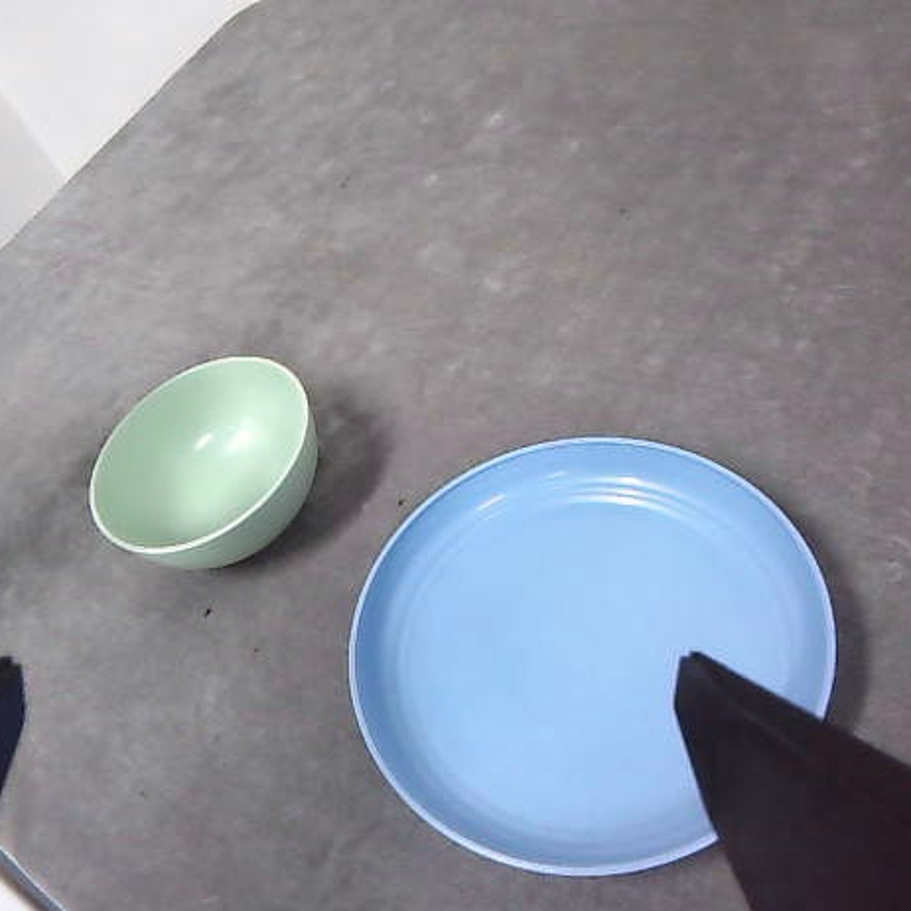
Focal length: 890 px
Could you figure out which of the green bowl and the blue plate is farther away? green bowl
Does the green bowl fit in 9.6 in of space side to side? Write 1 for yes and 0 for no. 1
